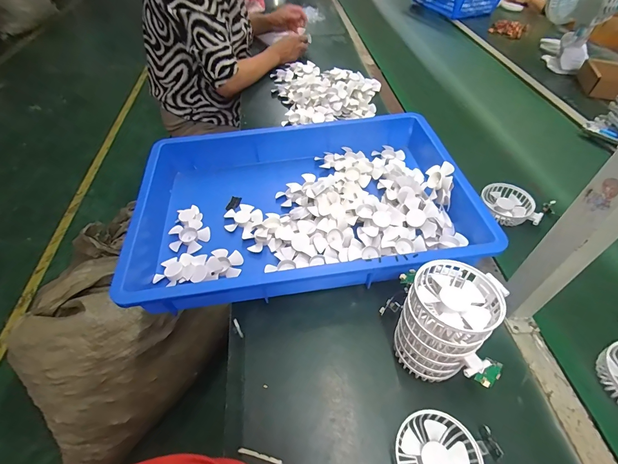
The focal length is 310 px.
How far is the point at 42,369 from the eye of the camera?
2.555 feet

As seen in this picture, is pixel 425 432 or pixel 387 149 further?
pixel 387 149

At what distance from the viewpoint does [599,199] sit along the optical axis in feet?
0.994

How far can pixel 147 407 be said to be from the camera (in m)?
0.867

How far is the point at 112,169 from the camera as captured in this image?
168.3 centimetres

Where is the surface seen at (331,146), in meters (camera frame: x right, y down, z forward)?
(0.048, -0.185, 0.684)

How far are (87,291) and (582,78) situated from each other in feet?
4.775

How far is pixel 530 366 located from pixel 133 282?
59.8cm

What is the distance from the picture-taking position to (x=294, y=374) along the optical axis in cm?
42.9

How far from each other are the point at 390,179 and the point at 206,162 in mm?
375

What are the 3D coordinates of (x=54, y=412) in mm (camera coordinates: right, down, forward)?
(-659, 467, 813)

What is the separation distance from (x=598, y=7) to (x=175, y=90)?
3.682 ft

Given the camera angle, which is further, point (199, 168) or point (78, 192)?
point (78, 192)

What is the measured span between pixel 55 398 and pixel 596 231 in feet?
3.734

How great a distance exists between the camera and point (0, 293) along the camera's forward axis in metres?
1.196

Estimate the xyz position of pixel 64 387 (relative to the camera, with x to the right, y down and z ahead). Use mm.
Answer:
(-617, 391, 793)

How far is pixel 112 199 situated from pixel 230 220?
1.344 metres

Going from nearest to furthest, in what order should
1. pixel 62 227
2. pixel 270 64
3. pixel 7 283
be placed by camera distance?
pixel 270 64 < pixel 7 283 < pixel 62 227

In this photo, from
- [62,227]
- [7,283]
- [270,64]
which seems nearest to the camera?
[270,64]

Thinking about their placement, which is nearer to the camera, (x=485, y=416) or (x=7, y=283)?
(x=485, y=416)

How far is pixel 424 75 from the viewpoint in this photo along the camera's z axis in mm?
946

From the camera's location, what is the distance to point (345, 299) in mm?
493

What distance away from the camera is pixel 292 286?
1.514ft
